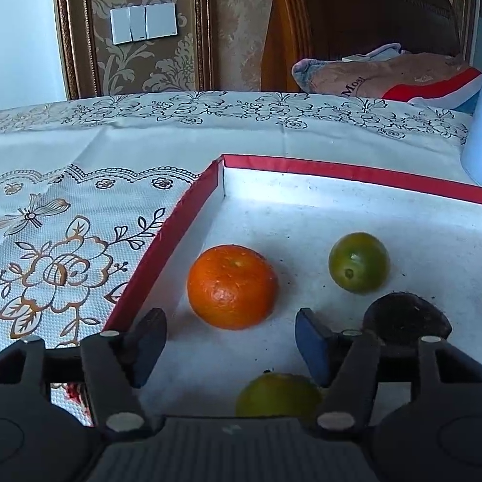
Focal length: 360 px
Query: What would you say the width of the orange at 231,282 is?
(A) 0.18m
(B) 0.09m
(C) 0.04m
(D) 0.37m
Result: C
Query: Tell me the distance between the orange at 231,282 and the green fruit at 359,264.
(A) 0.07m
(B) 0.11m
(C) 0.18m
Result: A
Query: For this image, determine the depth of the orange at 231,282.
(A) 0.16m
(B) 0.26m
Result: A
